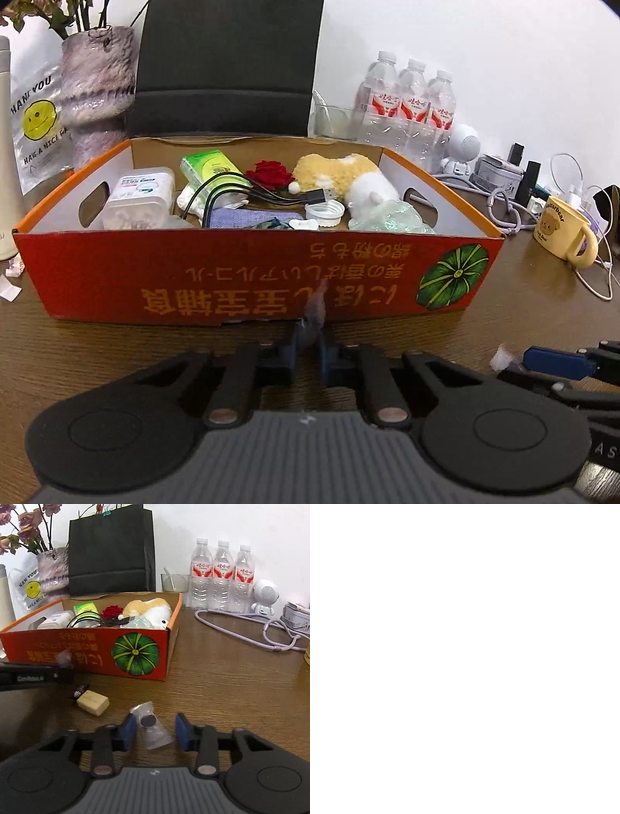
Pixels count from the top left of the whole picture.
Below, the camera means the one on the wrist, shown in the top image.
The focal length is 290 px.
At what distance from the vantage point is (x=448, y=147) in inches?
20.12

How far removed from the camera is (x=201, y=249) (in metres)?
0.131

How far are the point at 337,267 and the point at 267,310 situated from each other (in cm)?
4.8

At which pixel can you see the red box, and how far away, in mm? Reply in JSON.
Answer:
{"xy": [247, 271], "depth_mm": 145}

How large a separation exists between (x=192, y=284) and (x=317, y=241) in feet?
0.225

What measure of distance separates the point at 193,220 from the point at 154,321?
132 millimetres

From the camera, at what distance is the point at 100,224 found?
212mm

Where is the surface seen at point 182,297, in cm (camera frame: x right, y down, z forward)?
(-6.9, 2.0, 14.8)

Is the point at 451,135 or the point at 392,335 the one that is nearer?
the point at 392,335

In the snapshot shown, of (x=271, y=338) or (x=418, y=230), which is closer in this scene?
(x=271, y=338)

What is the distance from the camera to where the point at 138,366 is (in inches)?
5.35

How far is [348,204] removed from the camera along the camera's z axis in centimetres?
30.1

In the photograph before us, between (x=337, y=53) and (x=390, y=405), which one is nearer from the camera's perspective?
(x=390, y=405)

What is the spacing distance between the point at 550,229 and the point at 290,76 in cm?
46.0

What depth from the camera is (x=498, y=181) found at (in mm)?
537

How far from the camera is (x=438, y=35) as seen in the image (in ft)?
1.303

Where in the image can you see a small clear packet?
[314,310]

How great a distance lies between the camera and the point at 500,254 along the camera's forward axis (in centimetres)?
30.9

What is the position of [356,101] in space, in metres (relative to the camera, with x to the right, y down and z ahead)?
(0.089, -0.290, 0.468)
